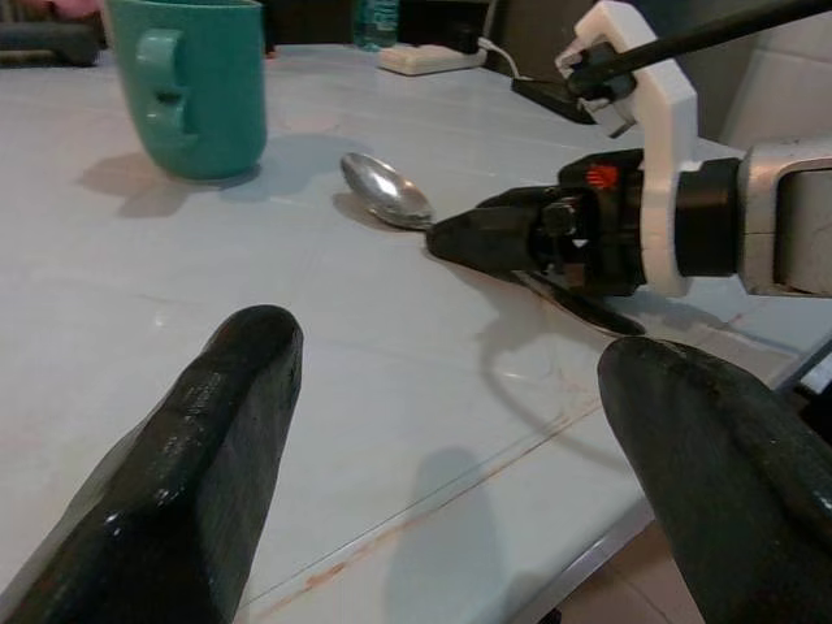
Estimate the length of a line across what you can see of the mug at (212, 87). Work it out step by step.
Physical size ≈ 7.4 cm
Edges: (124, 91), (263, 86)
Size in the image = √((263 - 124)² + (91 - 86)²) = 139 px
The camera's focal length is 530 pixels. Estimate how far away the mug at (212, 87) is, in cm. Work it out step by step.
Distance = focal length · physical size / size in the image = 530 · 7.4 / 139 = 28.2 cm
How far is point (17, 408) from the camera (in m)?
0.163
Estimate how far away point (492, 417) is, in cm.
18.3
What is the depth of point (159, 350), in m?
0.193
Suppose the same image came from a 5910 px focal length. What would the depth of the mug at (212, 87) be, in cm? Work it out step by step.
Distance = focal length · physical size / size in the image = 5910 · 7.4 / 139 = 314.6 cm
